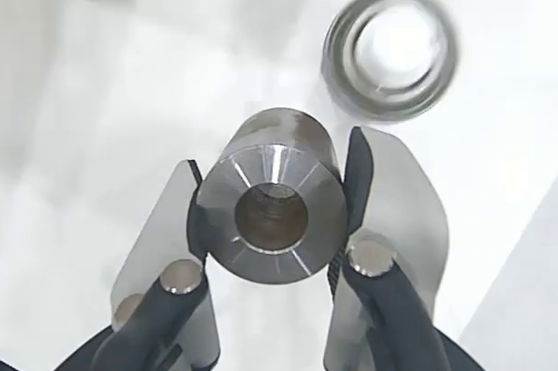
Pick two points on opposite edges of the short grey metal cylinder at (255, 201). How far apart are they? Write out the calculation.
Real size ≈ 3.2 cm
Opposite edges: (203, 213), (340, 182)
Size in pixels = √((340 − 203)² + (213 − 182)²) = 140 px
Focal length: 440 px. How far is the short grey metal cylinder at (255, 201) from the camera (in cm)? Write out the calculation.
Distance = focal length × real size ÷ size in pixels = 440 × 3.2 ÷ 140 = 10.1 cm
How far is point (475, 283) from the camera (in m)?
0.233
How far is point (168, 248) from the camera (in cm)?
9.5
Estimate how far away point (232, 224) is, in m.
0.100
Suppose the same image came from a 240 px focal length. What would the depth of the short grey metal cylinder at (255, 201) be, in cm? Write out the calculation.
Distance = focal length × real size ÷ size in pixels = 240 × 3.2 ÷ 140 = 5.5 cm
